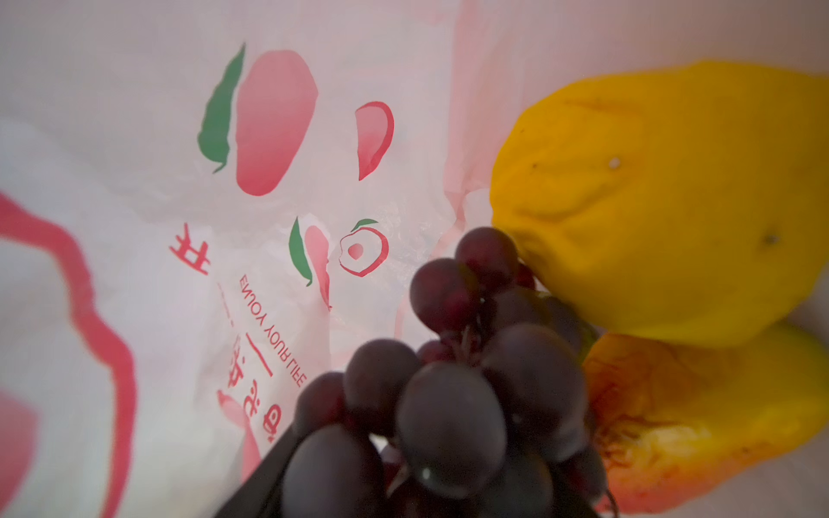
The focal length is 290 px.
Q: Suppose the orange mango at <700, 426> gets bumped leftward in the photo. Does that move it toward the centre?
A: yes
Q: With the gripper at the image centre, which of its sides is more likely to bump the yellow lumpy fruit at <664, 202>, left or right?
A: right
